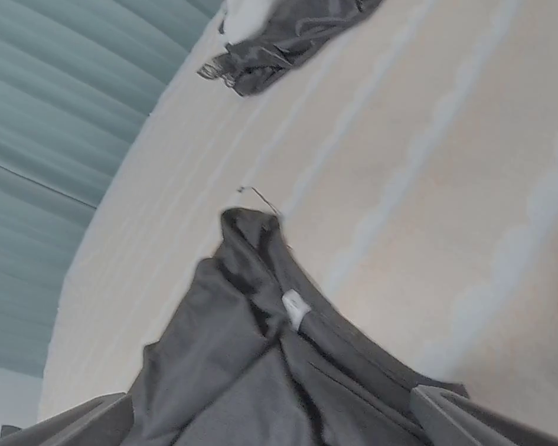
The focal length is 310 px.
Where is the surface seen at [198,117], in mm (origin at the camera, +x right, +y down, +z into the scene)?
(-148, -198, 545)

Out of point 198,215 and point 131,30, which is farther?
point 131,30

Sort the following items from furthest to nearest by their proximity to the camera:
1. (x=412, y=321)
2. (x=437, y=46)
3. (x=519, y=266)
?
(x=437, y=46)
(x=412, y=321)
(x=519, y=266)

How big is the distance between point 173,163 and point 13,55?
139.2 cm

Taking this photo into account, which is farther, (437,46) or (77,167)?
(77,167)

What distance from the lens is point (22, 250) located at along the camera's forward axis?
57.48 inches

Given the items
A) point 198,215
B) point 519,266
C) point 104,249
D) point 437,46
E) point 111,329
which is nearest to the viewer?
point 519,266

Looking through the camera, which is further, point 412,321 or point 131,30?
point 131,30

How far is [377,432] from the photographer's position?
0.369 ft

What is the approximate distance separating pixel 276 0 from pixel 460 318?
0.392 metres

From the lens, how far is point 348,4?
264 millimetres

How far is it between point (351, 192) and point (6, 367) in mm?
2813

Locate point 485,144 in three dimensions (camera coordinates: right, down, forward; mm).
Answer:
(105, -41, 138)

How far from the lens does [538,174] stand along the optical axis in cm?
11.2

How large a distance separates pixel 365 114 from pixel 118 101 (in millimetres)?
1576

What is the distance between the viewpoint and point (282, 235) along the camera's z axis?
0.740 ft

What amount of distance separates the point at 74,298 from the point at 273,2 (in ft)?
3.268

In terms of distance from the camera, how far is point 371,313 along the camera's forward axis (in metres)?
0.148

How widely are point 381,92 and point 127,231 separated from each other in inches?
22.25

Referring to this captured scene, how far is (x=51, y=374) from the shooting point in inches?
29.54

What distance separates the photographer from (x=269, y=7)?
0.339 metres

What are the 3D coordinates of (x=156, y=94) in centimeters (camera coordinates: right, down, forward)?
(-63.1, -67.9, 146.7)

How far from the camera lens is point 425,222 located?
14.7cm
